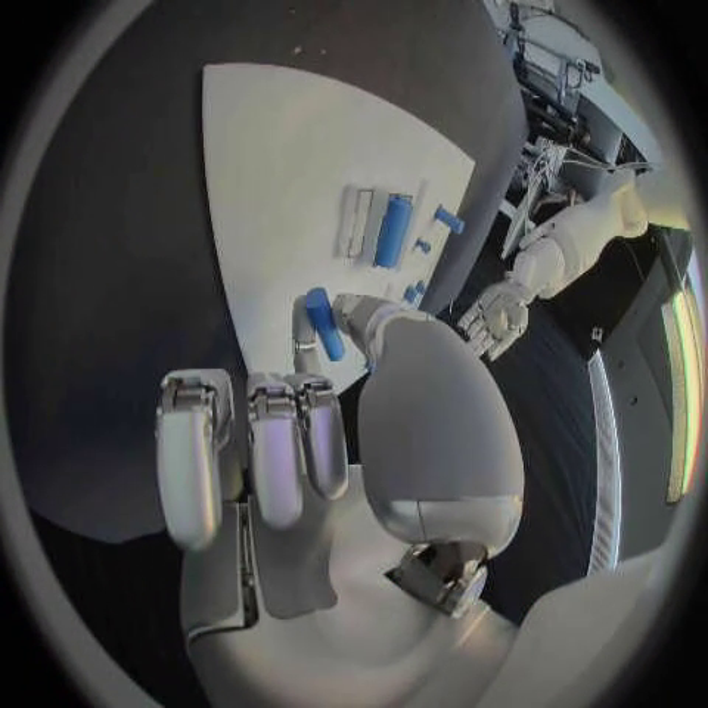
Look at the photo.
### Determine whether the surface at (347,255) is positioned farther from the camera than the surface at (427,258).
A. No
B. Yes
A

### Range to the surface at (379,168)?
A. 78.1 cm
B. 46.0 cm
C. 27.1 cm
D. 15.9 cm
D

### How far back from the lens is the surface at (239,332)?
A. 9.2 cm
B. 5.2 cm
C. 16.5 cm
C

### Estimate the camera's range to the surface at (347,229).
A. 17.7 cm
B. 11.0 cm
A

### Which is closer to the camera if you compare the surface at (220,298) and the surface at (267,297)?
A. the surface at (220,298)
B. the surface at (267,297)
A

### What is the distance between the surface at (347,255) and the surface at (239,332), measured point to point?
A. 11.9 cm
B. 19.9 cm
A

